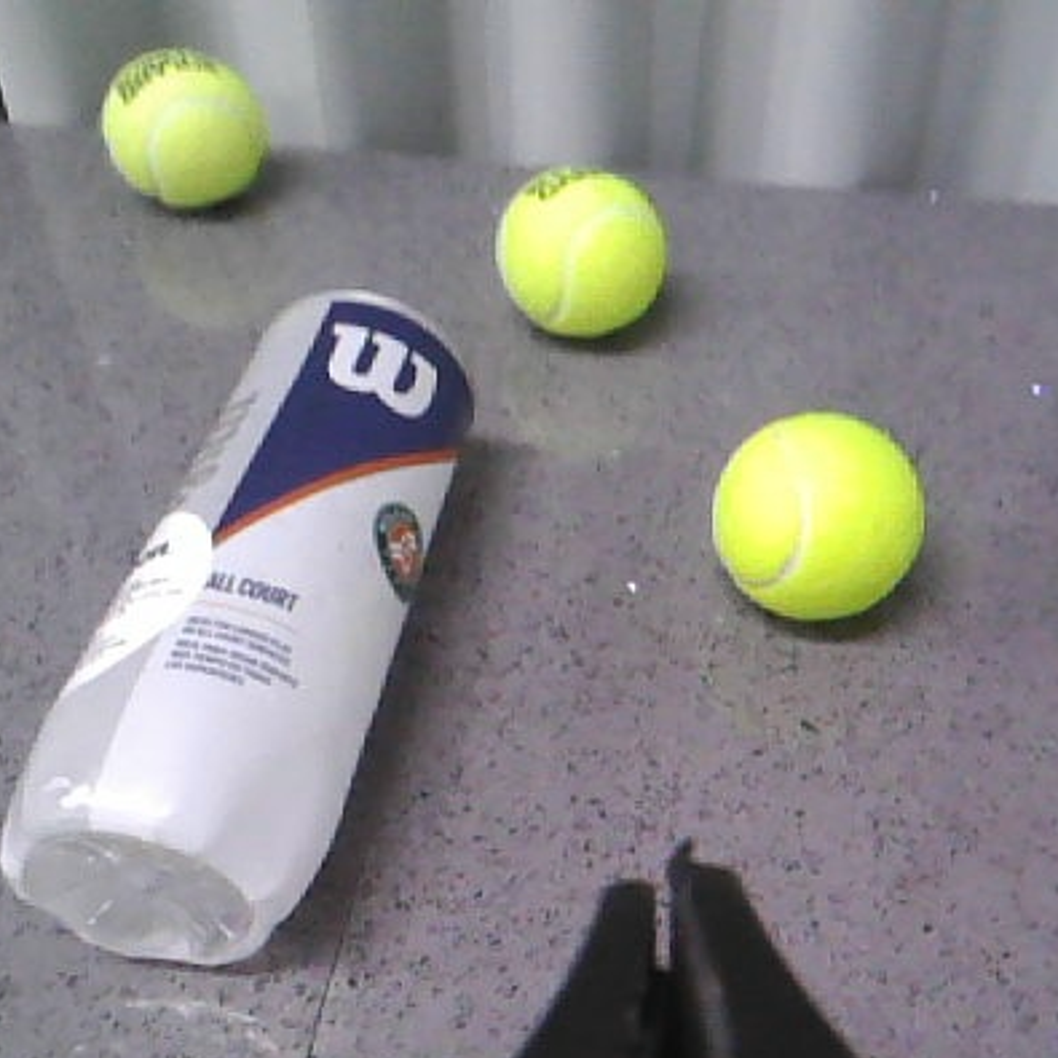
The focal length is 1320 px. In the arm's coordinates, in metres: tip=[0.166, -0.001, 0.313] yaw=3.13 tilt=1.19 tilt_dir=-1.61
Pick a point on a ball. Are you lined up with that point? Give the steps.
Ball: at (820, 494)
Spot straight below the gripper: below the image
Gap right in the image ≈ 0.055 m
Gap up in the image ≈ 0.252 m
Image right, in the arm's axes = (cos(yaw), sin(yaw)) = (cos(3.13), sin(3.13)) = (-1.000, 0.012)
Image up, in the arm's axes = (-sin(yaw), cos(yaw)) = (-0.012, -1.000)
Move = gap right × image right + gap up × image up = 0.055 × (-1.000, 0.012) + 0.252 × (-0.012, -1.000) = (-0.058, -0.251) m
New position = tip + move = (0.166, -0.001) + (-0.058, -0.251) = (0.108, -0.252) m
Distance to move = √((-0.058)² + (-0.251)²) = 0.258 m
Lined up (within 0.02 m)? 0.258 ≥ 0.02, so no
